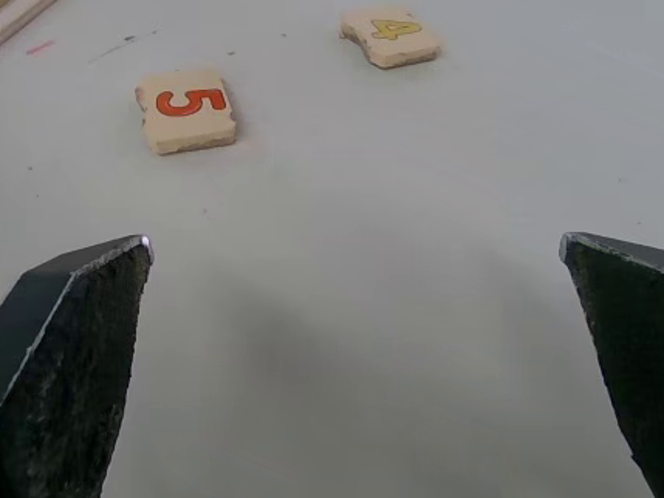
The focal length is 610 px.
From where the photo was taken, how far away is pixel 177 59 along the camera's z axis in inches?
8.20

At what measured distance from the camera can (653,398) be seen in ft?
0.262

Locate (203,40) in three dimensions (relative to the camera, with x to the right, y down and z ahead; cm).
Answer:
(-4.8, -7.7, 21.7)

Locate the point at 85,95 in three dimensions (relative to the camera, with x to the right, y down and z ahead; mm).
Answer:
(-81, -50, 191)

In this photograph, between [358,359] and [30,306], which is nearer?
[30,306]

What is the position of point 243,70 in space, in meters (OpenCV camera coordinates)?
(-0.031, -0.062, 0.206)

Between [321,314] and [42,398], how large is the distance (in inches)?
3.28

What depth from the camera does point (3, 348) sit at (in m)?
0.061

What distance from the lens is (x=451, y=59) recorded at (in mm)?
220

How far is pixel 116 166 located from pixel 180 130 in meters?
0.021

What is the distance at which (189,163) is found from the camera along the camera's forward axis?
0.174 metres

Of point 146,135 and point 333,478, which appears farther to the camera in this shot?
point 146,135

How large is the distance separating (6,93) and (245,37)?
85 mm

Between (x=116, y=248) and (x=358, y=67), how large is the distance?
147mm

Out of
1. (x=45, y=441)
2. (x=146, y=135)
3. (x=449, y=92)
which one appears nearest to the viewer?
(x=45, y=441)

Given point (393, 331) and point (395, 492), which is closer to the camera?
point (395, 492)

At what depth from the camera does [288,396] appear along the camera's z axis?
0.125m

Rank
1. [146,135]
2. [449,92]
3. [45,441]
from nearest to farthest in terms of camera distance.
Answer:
[45,441] < [146,135] < [449,92]

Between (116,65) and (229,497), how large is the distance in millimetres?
155

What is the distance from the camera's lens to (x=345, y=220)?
16.3 centimetres

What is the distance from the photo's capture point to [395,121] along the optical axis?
0.639ft

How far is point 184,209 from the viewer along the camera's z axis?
0.531 ft

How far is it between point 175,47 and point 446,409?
0.524 feet
